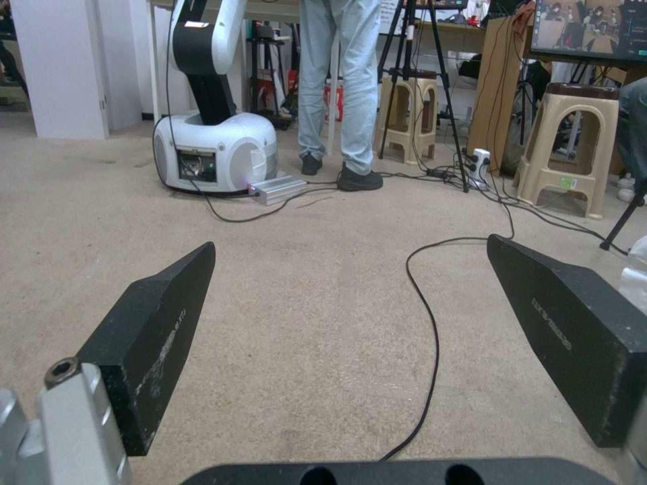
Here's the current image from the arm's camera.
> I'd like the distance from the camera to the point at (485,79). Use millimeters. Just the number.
2232
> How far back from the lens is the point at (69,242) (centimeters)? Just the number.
105.8
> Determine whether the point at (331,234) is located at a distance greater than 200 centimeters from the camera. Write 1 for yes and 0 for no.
0
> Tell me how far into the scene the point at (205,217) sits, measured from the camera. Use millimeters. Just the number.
1286
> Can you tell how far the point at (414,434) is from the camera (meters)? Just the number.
0.592
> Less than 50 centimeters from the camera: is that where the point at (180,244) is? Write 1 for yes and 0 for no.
0
